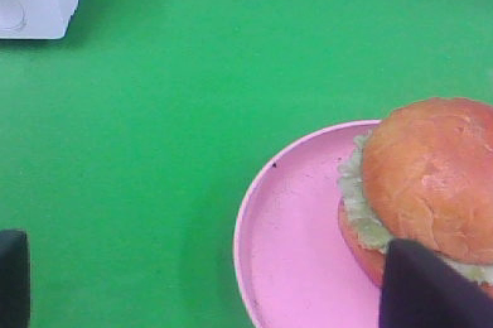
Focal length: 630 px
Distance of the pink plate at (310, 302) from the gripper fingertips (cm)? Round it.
Roughly 27 cm
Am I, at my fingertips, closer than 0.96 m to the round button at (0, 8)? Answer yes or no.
Yes
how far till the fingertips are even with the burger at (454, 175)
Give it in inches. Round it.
Roughly 7 in
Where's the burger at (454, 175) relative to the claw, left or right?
Right
